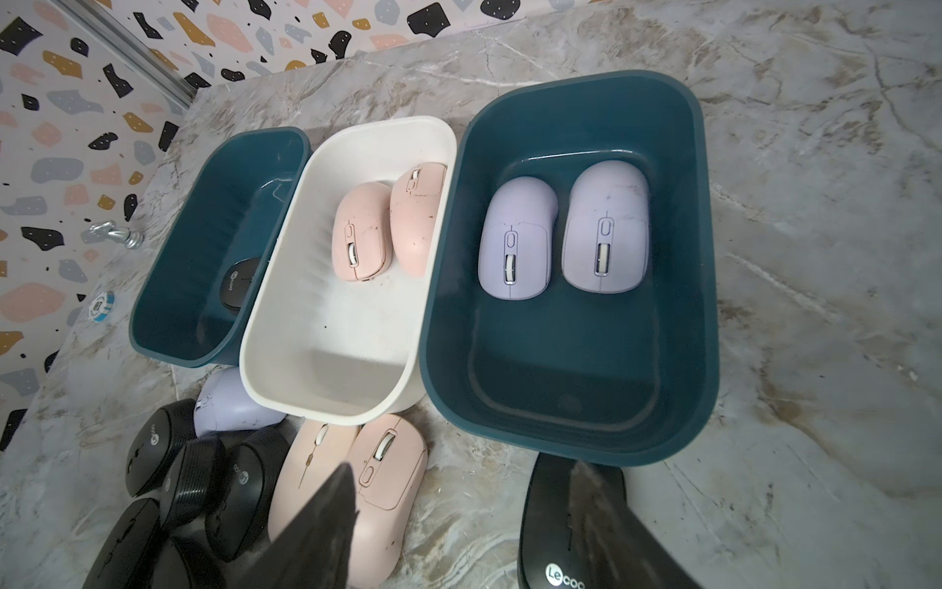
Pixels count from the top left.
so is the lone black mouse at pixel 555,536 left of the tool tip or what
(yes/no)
No.
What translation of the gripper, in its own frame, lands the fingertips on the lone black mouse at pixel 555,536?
Right 5.2 cm, then down 11.4 cm, then forward 5.0 cm.
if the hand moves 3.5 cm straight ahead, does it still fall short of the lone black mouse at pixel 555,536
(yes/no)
Yes.
